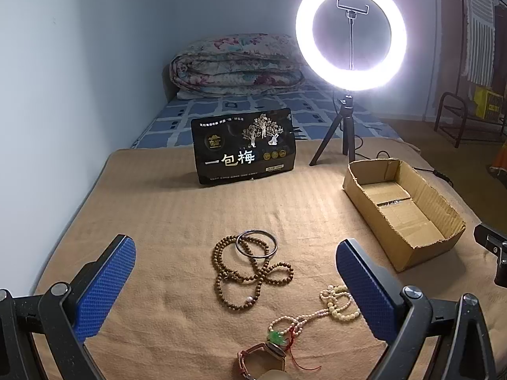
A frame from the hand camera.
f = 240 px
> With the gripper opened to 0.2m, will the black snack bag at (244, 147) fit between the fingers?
yep
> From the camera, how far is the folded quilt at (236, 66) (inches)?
Roughly 46.6in from the viewpoint.
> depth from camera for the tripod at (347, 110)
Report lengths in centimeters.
I'd say 52.4cm.
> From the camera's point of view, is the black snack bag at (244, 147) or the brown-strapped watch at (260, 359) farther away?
The black snack bag.
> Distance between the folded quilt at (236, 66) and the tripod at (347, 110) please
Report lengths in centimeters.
roughly 80.6cm
